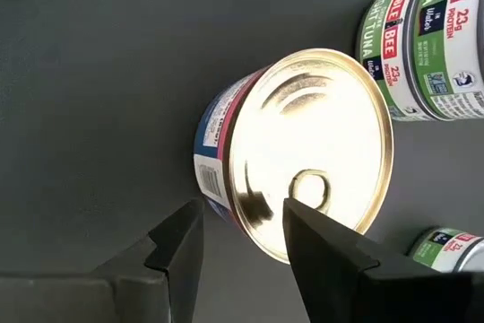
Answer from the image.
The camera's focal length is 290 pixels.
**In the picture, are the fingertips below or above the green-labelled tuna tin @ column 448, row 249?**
above

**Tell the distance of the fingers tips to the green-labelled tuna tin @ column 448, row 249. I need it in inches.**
7.3

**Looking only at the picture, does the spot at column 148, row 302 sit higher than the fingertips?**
no

